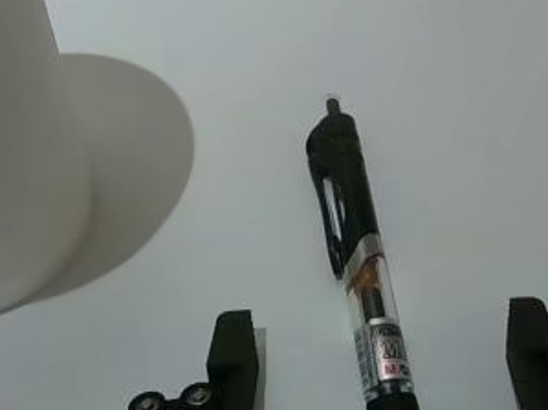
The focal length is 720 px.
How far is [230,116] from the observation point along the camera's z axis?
0.24 m

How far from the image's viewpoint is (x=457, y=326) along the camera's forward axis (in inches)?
7.64

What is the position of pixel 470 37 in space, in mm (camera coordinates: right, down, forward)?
(69, -59, 245)

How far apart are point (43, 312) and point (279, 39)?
11.6 cm

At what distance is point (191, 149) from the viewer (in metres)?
0.23

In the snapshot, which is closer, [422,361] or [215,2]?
[422,361]

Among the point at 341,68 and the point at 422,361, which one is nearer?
the point at 422,361

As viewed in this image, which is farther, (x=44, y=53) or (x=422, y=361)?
(x=422, y=361)

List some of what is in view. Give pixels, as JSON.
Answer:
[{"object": "clear barrel", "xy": [361, 268]}]

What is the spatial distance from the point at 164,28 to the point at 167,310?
0.11m

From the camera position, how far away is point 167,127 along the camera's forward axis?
0.24m

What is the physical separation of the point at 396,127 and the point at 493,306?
0.215 ft

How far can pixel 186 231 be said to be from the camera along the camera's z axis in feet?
0.71

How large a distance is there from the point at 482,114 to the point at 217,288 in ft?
0.33

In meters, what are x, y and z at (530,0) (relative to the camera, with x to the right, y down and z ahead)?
(0.095, -0.075, 0.251)

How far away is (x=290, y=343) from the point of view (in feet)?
0.65

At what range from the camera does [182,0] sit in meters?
0.27

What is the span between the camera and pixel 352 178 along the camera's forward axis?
206mm
